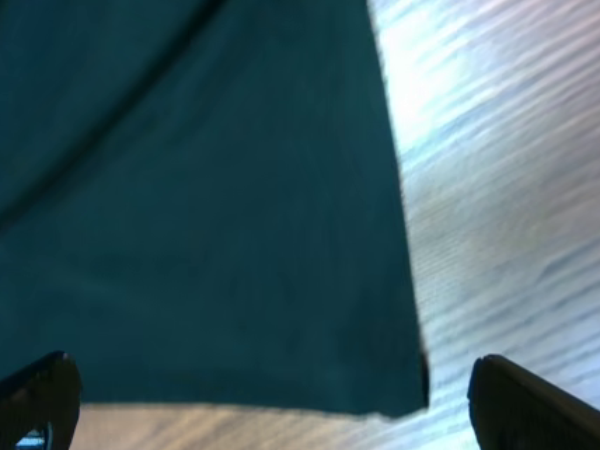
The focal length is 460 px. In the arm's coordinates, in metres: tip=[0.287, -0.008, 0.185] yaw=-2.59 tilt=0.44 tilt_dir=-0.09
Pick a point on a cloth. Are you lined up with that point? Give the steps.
Cloth: pixel (119, 199)
Going straight down, the gripper lands at: (388, 217)
Gap right in the image ≈ -0.201 m
Gap up in the image ≈ 0.000 m
Image right, in the arm's axes = (cos(yaw), sin(yaw)) = (cos(-2.59), sin(-2.59)) = (-0.852, -0.524)
Image up, in the arm's axes = (-sin(yaw), cos(yaw)) = (0.524, -0.852)
Move = gap right · image right + gap up · image up = -0.201 · (-0.852, -0.524) + 0.000 · (0.524, -0.852) = (0.171, 0.105) m
New position = tip + move = (0.287, -0.008) + (0.171, 0.105) = (0.458, 0.097) m
Distance to move = √(0.171² + 0.105²) = 0.201 m
Lined up (within 0.02 m)? 0.201 ≥ 0.02, so no
